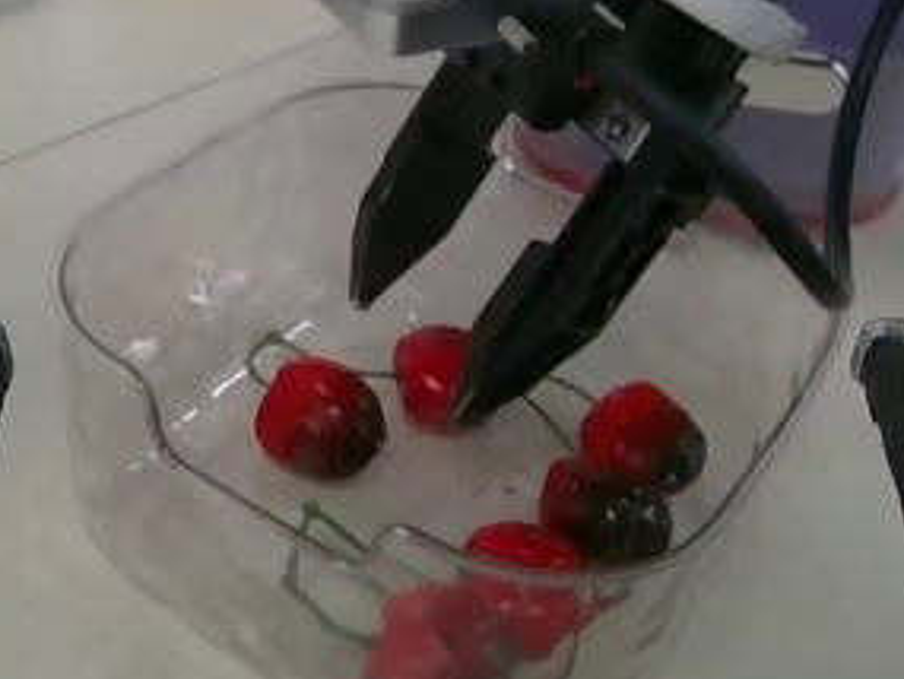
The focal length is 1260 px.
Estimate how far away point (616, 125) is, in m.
0.26
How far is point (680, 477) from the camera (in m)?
0.32
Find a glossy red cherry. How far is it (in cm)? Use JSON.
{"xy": [642, 436], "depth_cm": 31.6}
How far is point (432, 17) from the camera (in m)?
0.23
